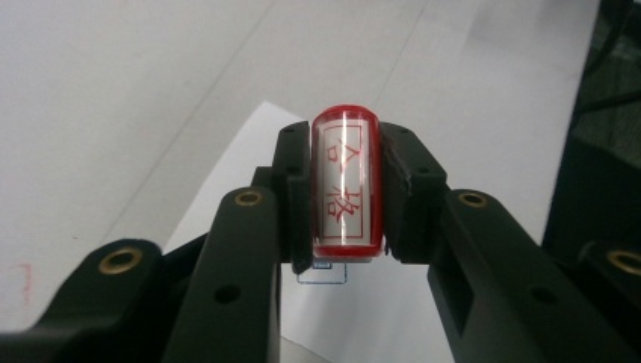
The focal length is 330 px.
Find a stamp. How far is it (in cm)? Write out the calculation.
Position in the image: (345, 185)
Opposite edges: (344, 105), (348, 262)
Size in pixels = √((348 - 344)² + (262 - 105)²) = 157 px
Actual size ≈ 5.0 cm
Distance from the camera = focal length × actual size / size in pixels = 330 × 5.0 / 157 = 10.5 cm
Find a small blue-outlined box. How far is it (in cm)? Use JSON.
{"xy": [324, 274], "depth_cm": 15.9}
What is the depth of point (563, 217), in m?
0.276
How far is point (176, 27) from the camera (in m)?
0.208
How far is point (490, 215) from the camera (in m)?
0.073
